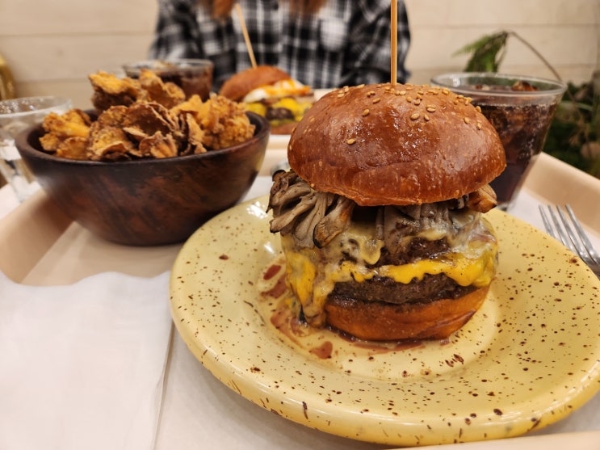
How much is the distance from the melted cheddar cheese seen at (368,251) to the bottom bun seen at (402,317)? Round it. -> 4 centimeters
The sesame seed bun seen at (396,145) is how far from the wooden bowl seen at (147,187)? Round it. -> 15 centimeters
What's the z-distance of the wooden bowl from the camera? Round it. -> 33 centimeters
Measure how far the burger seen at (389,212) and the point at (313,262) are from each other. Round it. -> 5 centimeters
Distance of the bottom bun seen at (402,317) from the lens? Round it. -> 29 centimeters
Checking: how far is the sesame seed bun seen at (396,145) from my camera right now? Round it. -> 27 centimeters
